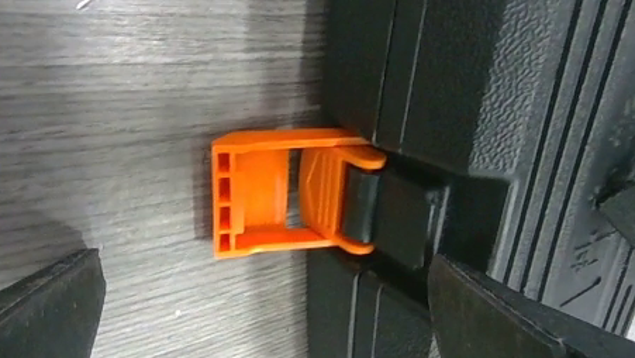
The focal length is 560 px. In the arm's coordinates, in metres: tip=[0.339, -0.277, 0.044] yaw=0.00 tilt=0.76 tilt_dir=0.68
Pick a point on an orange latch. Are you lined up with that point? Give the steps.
Orange latch: at (251, 161)
Spot straight below the gripper: (223, 232)
Error right in the picture ≈ 0.011 m
Error up in the picture ≈ 0.020 m
Picture right, in the arm's axes = (cos(yaw), sin(yaw)) = (cos(0.00), sin(0.00)) = (1.000, 0.000)
Picture up, in the arm's axes = (-sin(yaw), cos(yaw)) = (0.000, 1.000)
Move = error right × picture right + error up × picture up = 0.011 × (1.000, 0.000) + 0.020 × (0.000, 1.000) = (0.011, 0.020) m
Target = tip + move = (0.339, -0.277) + (0.011, 0.020) = (0.350, -0.257) m
Length of the move = √(0.011² + 0.020²) = 0.023 m
Lined up (within 0.02 m)? 0.023 ≥ 0.02, so no
